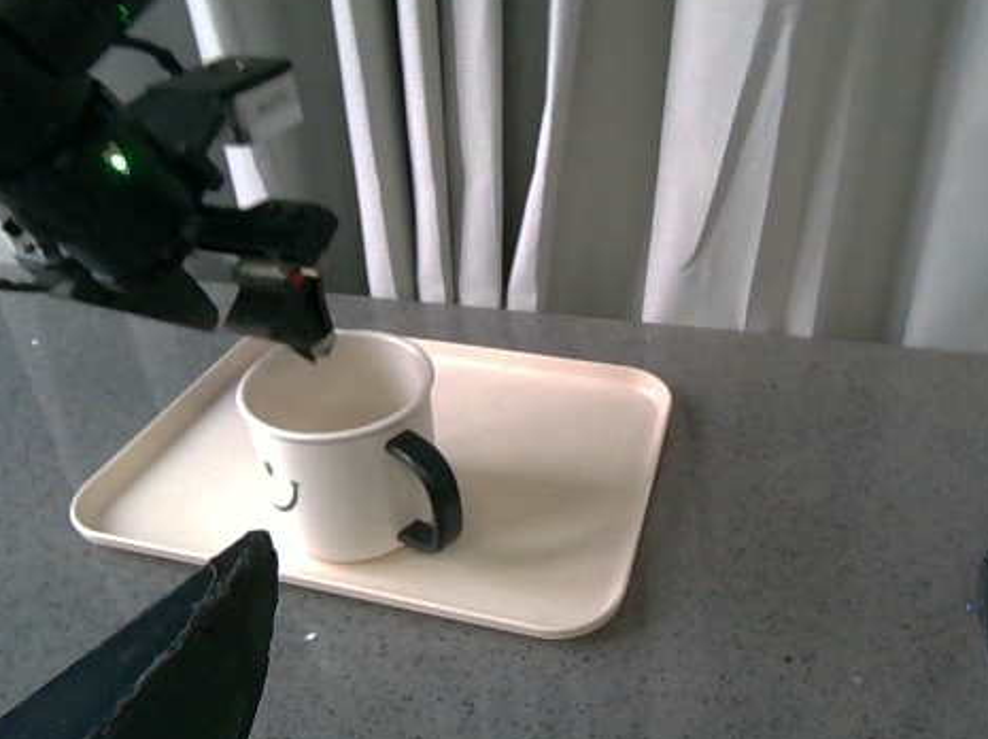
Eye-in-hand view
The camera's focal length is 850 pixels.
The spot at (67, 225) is 199 mm above the table.
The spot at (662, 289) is 34 mm above the table.
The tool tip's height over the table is 239 mm.
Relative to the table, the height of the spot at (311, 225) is 177 mm.
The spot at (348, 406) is 53 mm above the table.
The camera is 311 mm above the table.
